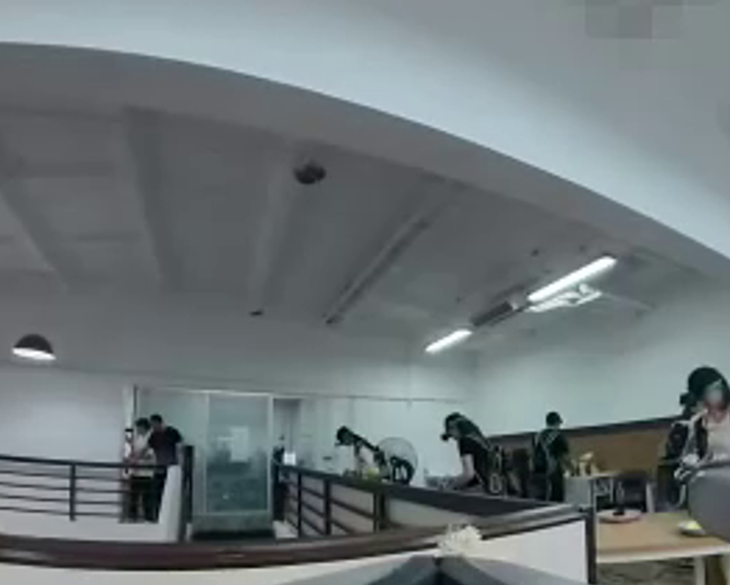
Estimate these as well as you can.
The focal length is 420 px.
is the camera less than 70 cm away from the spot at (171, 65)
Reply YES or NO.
NO
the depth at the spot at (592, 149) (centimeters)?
around 159.0 cm
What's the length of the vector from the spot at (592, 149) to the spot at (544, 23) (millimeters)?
around 810 mm
